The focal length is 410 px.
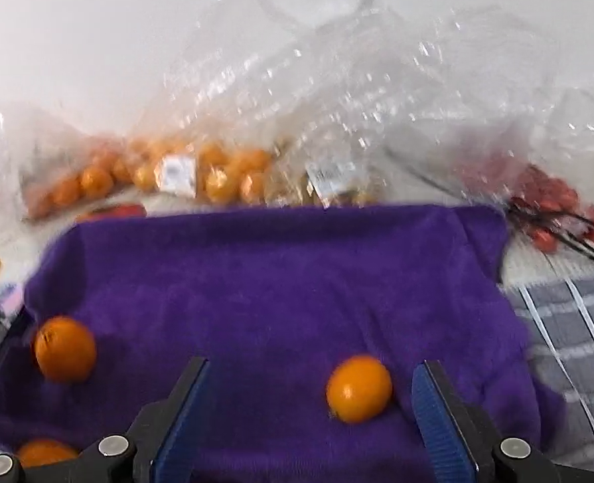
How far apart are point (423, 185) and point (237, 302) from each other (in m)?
0.187

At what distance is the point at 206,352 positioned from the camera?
25.3cm

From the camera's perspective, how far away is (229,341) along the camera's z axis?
25.9 cm

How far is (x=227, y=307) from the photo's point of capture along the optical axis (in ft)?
0.936

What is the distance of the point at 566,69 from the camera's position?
14.62 inches

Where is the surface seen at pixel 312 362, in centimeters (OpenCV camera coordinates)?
(0.9, 7.3, 24.1)

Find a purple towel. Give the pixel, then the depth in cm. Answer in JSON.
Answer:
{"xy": [267, 288], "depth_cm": 29.8}

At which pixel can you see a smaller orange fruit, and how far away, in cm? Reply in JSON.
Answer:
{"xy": [358, 388], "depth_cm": 19.7}

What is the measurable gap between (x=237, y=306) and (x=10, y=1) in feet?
1.738

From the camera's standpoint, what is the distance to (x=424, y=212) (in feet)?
1.016

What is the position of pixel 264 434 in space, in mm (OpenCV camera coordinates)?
(-18, 104, 203)

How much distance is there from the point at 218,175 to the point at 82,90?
0.262 m

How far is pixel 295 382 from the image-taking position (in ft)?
0.756

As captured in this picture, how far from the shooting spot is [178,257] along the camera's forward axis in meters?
0.330

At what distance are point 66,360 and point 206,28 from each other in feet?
1.014

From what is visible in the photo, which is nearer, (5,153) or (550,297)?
(550,297)

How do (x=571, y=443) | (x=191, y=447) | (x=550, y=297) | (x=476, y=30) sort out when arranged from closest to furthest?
(x=191, y=447) < (x=571, y=443) < (x=476, y=30) < (x=550, y=297)

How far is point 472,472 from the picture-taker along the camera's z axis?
0.210 ft

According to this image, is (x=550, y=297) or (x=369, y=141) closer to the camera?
(x=550, y=297)
